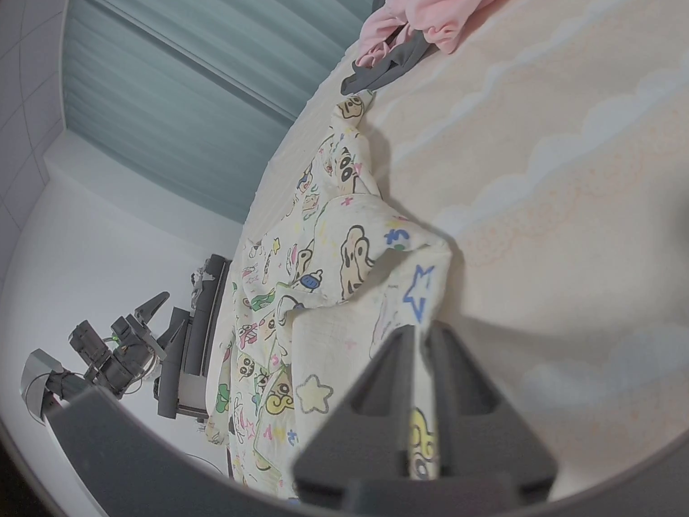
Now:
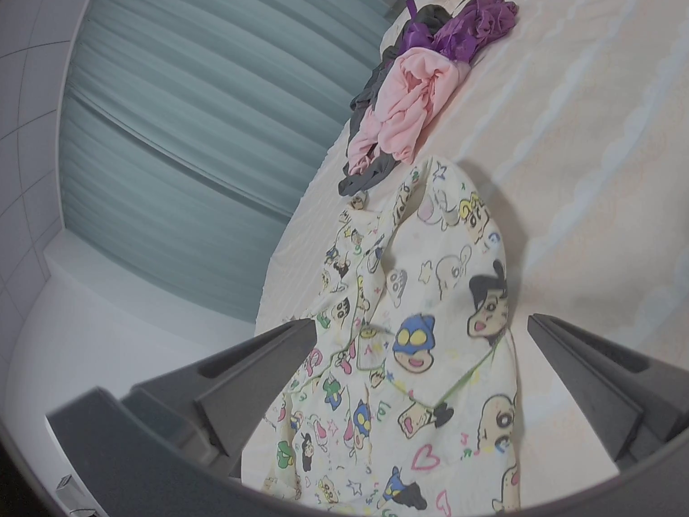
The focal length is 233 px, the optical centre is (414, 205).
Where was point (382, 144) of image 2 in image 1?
[411, 16]
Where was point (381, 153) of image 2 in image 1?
[407, 38]
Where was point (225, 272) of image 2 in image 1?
[225, 172]
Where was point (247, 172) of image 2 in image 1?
[257, 67]
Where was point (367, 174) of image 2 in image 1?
[380, 67]
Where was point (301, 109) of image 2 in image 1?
[326, 4]
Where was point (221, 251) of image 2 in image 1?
[222, 150]
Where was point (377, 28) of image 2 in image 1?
out of view
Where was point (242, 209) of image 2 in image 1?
[247, 107]
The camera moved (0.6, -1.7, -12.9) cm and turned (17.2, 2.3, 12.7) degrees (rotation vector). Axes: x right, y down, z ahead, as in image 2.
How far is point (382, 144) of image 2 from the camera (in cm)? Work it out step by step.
Same point in image 1: (411, 16)
Lens distortion: too large to triangulate
Depth by eye ≈ 35.4 cm
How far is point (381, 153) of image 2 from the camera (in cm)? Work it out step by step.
Same point in image 1: (407, 38)
Lens distortion: too large to triangulate
Depth by eye ≈ 43.1 cm
